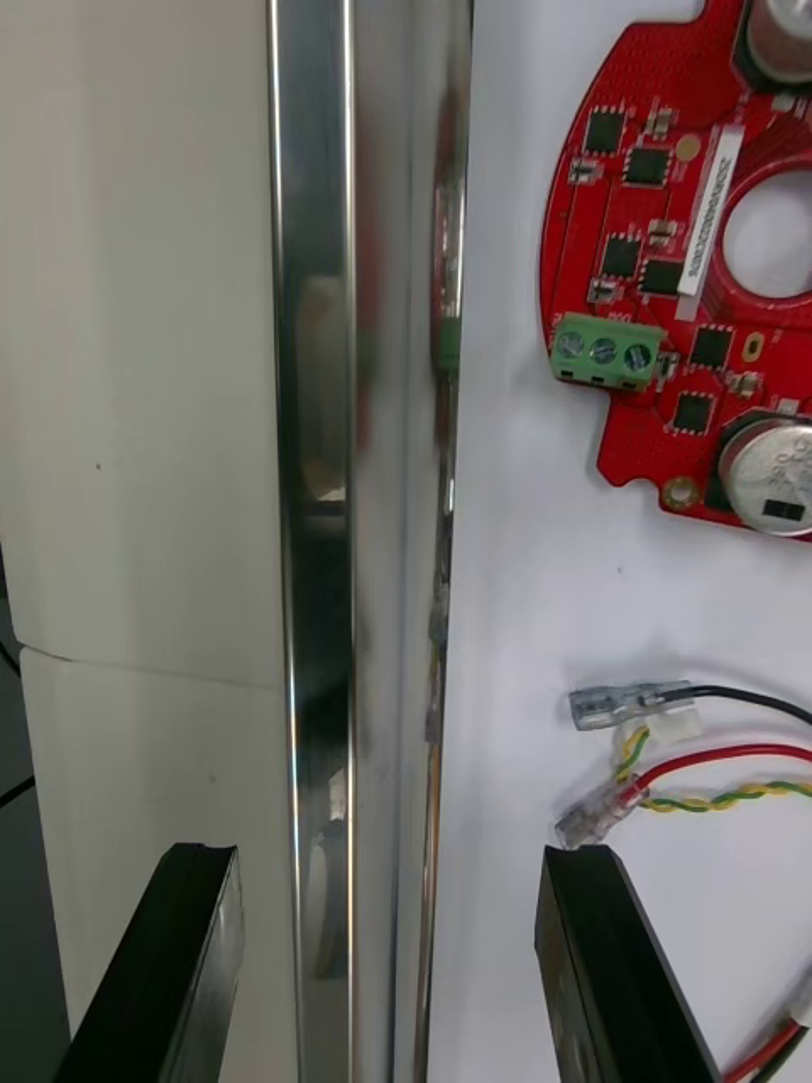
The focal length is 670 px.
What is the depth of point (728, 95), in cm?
9.8
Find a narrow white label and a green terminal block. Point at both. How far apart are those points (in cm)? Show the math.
Narrow white label: pixel (718, 186), depth: about 10.1 cm
Green terminal block: pixel (592, 351), depth: about 10.0 cm
Offset in the image plane: about 3.2 cm
Depth offset = 10.1 - 10.0 = 0.1 cm
Total distance = sqrt(offset in the image plane^2 + depth offset^2) = sqrt(3.2^2 + 0.1^2) = 3.2 cm
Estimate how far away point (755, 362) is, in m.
0.106
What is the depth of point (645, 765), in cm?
13.4
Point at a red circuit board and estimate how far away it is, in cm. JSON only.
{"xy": [680, 92], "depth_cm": 10.0}
